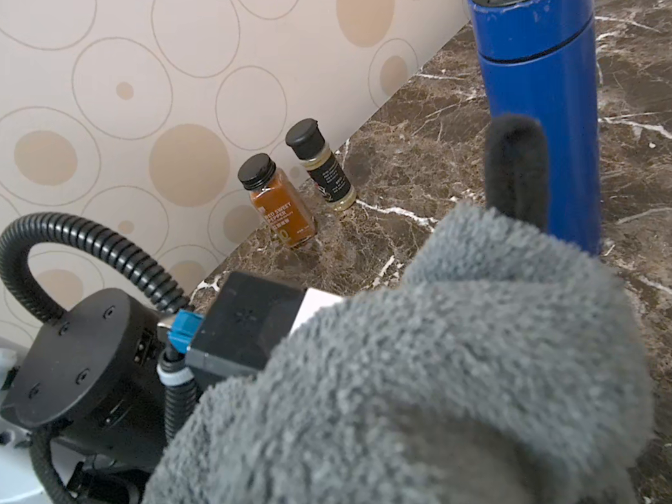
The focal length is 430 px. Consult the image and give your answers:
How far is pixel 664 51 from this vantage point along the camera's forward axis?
0.454m

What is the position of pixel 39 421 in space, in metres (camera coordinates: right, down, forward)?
(-0.108, 0.058, 0.162)

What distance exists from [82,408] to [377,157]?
47.5cm

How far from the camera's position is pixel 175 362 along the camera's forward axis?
0.467 ft

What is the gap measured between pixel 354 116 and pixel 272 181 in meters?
0.265

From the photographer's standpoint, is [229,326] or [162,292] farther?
[162,292]

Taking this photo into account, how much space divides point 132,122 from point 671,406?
1.933 feet

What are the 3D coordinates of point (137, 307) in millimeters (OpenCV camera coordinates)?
(-80, 21, 178)

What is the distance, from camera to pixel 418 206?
487mm

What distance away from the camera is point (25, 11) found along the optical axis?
0.456m

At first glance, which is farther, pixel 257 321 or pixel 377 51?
pixel 377 51

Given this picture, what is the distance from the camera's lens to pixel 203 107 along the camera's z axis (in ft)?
1.899

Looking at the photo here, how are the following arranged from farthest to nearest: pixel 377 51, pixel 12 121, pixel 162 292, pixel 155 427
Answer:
pixel 377 51, pixel 12 121, pixel 155 427, pixel 162 292

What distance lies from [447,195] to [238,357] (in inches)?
15.63

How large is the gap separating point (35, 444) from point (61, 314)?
56 millimetres

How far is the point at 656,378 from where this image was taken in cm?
28.0

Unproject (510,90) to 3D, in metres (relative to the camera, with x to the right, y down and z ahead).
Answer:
(0.103, -0.088, 0.254)

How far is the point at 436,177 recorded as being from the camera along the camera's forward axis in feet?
1.647

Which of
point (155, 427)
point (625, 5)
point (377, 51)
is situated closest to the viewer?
point (155, 427)

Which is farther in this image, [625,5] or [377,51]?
[377,51]

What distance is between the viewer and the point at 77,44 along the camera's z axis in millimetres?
486

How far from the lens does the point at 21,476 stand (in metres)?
0.212

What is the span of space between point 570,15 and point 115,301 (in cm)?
25.1
